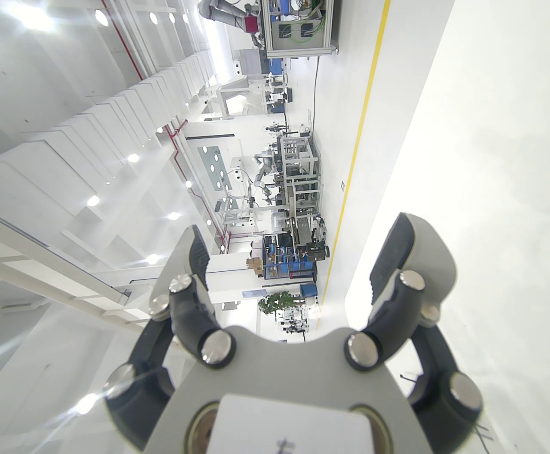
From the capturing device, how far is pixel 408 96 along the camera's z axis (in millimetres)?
1302

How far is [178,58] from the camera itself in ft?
36.064

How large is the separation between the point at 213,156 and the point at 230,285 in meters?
8.439

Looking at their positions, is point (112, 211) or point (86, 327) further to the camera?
point (112, 211)

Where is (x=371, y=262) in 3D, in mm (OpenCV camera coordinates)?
(222, 141, 534)

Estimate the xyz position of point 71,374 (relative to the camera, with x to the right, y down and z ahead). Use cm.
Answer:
(-683.1, 502.4, 587.4)

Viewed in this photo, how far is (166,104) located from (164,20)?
420.8 cm

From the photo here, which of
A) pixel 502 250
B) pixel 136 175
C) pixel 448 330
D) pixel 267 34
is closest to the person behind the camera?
pixel 502 250

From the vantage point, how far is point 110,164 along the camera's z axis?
7.641m

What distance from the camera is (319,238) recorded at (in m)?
5.005

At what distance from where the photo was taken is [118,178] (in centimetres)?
885.7

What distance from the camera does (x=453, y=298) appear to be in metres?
0.268

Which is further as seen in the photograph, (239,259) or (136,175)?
(136,175)

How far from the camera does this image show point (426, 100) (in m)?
0.286

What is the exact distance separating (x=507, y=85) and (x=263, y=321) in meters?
11.786

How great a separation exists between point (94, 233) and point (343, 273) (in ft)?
30.368

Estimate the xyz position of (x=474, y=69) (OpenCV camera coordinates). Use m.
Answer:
(0.206, -0.161, 0.215)

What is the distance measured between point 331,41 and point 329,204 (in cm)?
246.8

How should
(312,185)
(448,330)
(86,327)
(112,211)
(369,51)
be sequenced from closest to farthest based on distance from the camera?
(448,330) → (369,51) → (312,185) → (86,327) → (112,211)

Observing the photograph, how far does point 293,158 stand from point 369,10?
2.694m

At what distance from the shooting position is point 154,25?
9.617m

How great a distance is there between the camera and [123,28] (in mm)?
8406

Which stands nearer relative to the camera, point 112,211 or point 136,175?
point 112,211
